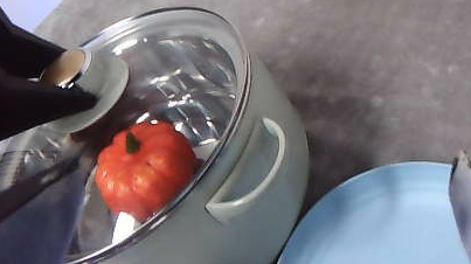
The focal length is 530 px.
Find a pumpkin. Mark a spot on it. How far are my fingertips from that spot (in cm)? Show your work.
Where the fingertips would meet: at (268, 171), depth ≈ 13.4 cm
Pumpkin: at (144, 166), depth ≈ 40.9 cm
Ahead = object depth − fingertip depth = 40.9 − 13.4 = 27.5 cm
Right of the fingertips ≈ -9.6 cm
Down from the fingertips ≈ 4.9 cm
Straight-line distance = √(ahead² + right² + down²) = √(27.5² + (-9.6)² + 4.9²) = 29.5 cm
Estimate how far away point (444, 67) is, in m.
0.477
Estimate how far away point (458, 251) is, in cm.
36.5
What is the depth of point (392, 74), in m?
0.498
